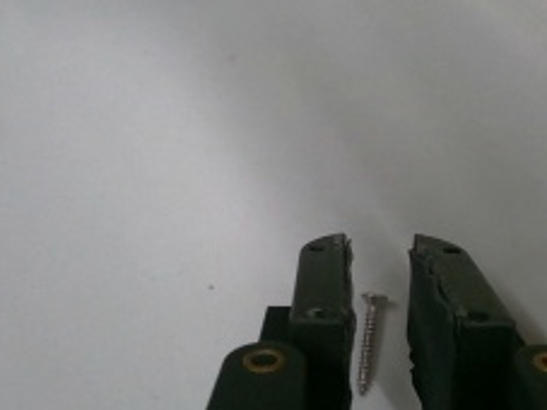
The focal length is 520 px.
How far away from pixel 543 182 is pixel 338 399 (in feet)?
0.316

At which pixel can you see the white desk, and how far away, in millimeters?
[59, 191], 161 millimeters

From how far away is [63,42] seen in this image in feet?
0.602

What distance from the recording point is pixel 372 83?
0.516 ft

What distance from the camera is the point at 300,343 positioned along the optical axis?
7.4 centimetres

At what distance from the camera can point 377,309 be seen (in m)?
0.130

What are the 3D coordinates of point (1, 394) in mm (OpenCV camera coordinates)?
(-70, 49, 140)

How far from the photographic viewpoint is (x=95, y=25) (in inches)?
7.25

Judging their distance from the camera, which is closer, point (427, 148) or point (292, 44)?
point (427, 148)

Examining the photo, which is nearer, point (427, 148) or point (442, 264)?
point (442, 264)

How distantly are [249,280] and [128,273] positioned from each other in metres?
0.034

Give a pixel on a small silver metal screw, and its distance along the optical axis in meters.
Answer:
(369,341), 0.127 meters

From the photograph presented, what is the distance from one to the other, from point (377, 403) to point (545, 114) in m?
0.093

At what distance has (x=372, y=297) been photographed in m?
0.131

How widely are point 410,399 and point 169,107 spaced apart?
11.0 cm

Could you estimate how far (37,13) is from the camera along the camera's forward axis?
0.191 m

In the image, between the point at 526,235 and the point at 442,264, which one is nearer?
the point at 442,264

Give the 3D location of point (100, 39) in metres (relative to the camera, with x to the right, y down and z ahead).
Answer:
(-0.056, -0.054, 0.181)

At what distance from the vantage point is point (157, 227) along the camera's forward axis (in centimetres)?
15.1
